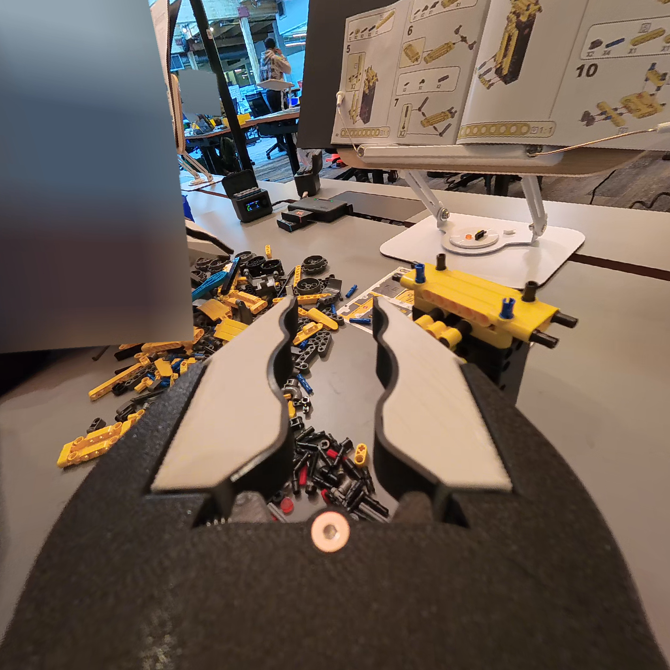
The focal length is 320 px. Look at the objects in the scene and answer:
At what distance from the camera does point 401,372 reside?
92mm

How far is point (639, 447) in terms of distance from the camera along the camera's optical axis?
197 millimetres

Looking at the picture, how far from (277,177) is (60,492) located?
4573 millimetres

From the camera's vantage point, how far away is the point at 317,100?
1.405 ft

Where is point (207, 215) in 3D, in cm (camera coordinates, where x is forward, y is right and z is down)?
(83.8, -33.4, -31.6)

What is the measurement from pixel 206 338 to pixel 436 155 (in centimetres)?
30.9

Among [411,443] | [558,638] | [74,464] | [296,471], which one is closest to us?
[558,638]

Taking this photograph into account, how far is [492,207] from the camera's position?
1.707ft

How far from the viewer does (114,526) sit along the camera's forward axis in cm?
5.7

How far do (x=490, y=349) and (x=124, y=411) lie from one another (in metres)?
0.32

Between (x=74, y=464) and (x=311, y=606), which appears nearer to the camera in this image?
(x=311, y=606)

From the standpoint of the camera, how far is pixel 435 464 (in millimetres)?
67

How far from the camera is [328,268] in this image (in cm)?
46.3

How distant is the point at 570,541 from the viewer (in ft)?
0.18

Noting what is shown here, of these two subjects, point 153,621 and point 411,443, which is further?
point 411,443

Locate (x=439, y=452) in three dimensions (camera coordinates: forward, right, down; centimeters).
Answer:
(6.9, 2.3, 2.5)

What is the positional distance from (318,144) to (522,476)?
0.48m

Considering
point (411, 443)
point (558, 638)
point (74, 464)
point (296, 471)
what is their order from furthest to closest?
point (74, 464), point (296, 471), point (411, 443), point (558, 638)

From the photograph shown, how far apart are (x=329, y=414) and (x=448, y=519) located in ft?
0.66

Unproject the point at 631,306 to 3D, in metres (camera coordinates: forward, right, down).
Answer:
(0.291, 0.276, -0.027)

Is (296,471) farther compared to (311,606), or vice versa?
(296,471)

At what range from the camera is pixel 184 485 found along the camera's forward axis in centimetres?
6.4

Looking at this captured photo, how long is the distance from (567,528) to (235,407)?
0.07 meters
